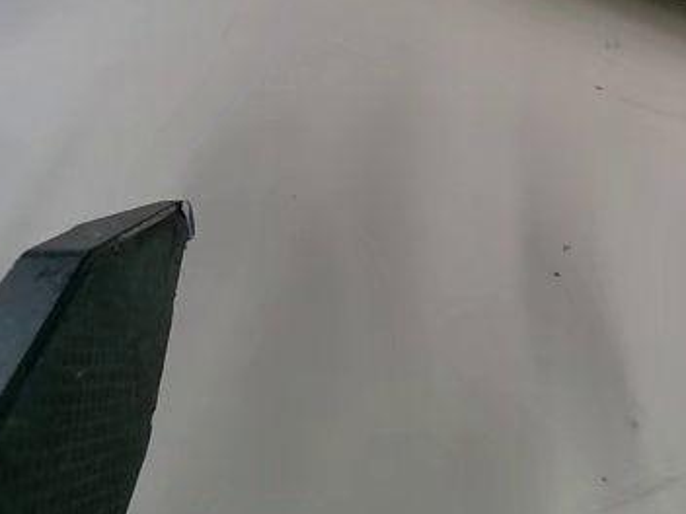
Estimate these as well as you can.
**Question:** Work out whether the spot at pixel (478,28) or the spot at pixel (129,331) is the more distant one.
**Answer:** The spot at pixel (478,28).

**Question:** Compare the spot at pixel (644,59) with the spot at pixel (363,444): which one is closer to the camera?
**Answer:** The spot at pixel (363,444).

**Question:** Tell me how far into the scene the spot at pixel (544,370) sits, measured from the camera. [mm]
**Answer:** 155 millimetres.

